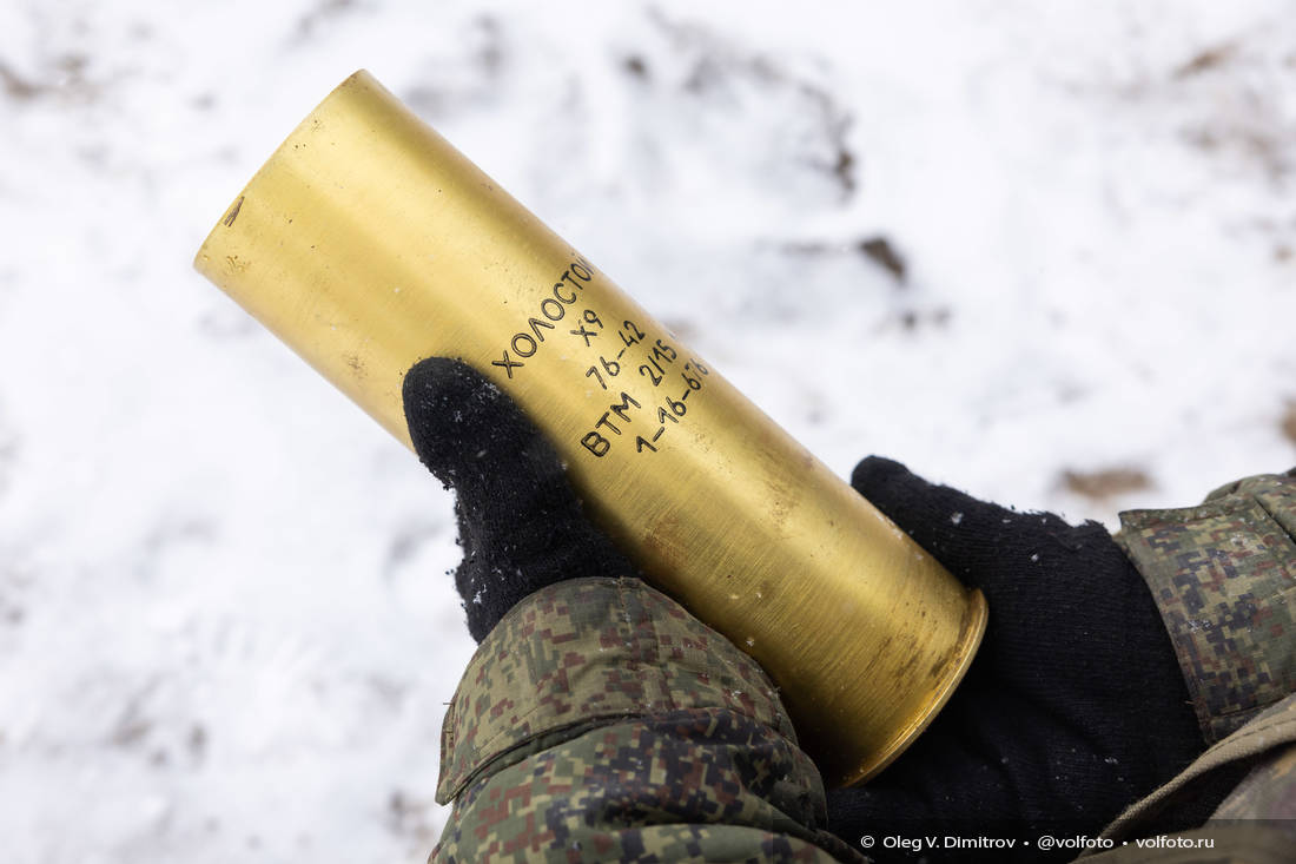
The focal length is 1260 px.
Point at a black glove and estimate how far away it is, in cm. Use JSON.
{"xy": [1031, 686], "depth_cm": 46.6}
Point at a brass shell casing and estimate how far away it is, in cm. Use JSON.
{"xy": [610, 415], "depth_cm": 43.1}
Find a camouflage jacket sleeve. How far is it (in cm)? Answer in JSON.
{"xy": [622, 743], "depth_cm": 38.6}
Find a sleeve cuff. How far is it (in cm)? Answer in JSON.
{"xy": [590, 674], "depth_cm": 40.7}
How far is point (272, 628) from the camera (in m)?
0.617
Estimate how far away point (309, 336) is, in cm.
43.6
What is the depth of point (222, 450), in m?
0.642
